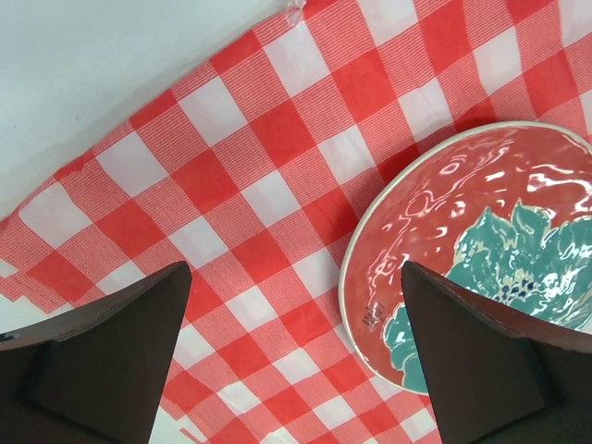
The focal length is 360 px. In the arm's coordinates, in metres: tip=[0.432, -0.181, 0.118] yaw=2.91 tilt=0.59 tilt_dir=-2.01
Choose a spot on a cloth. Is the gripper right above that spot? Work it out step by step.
Cloth: at (243, 176)
Going straight down, the gripper lands at: (276, 209)
Gap right in the picture ≈ -0.020 m
Gap up in the picture ≈ 0.023 m
Picture right, in the arm's axes = (cos(yaw), sin(yaw)) = (cos(2.91), sin(2.91)) = (-0.973, 0.230)
Picture up, in the arm's axes = (-sin(yaw), cos(yaw)) = (-0.230, -0.973)
Move = gap right * picture right + gap up * picture up = -0.020 * (-0.973, 0.230) + 0.023 * (-0.230, -0.973) = (0.014, -0.027) m
Target = tip + move = (0.432, -0.181) + (0.014, -0.027) = (0.446, -0.208) m
Distance to move = sqrt(0.014^2 + (-0.027)^2) = 0.030 m
Lined up (within 0.02 m)? 0.030 >= 0.02, so no
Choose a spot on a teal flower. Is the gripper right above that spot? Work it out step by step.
Teal flower: at (524, 264)
Going straight down, the gripper lands at: (276, 209)
Gap right in the picture ≈ 0.190 m
Gap up in the picture ≈ -0.050 m
Picture right, in the arm's axes = (cos(yaw), sin(yaw)) = (cos(2.91), sin(2.91)) = (-0.973, 0.230)
Picture up, in the arm's axes = (-sin(yaw), cos(yaw)) = (-0.230, -0.973)
Move = gap right * picture right + gap up * picture up = 0.190 * (-0.973, 0.230) + (-0.050) * (-0.230, -0.973) = (-0.173, 0.092) m
Target = tip + move = (0.432, -0.181) + (-0.173, 0.092) = (0.259, -0.089) m
Distance to move = sqrt((-0.173)^2 + 0.092^2) = 0.196 m
Lined up (within 0.02 m)? 0.196 >= 0.02, so no
